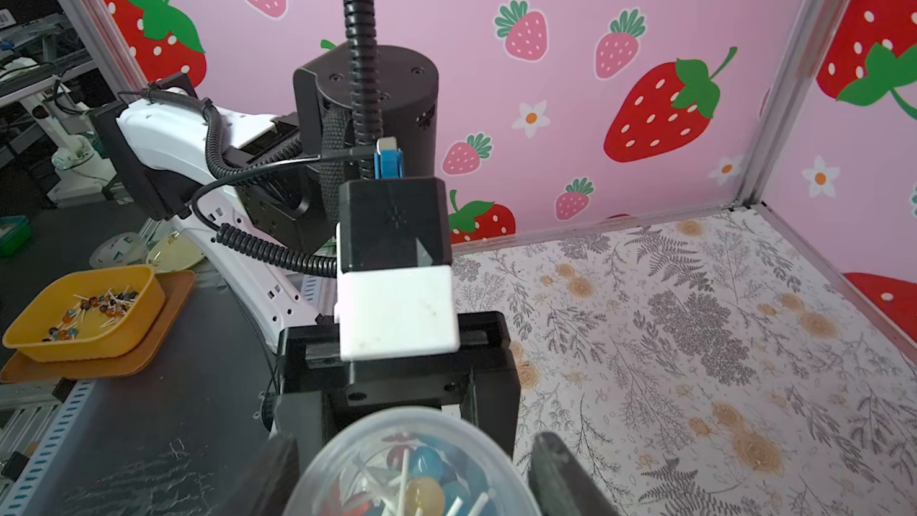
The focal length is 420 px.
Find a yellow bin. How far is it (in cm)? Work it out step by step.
Pixel: (101, 342)
Edges: (12, 323), (162, 307)
Span in pixels = sqrt((162 - 12)^2 + (323 - 307)^2) = 151 px
Real span: about 25.9 cm
Distance from the camera = focal length * real span / span in pixels = 420 * 25.9 / 151 = 72.0 cm
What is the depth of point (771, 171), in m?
0.75
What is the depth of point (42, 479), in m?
0.60
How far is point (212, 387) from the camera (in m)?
0.66
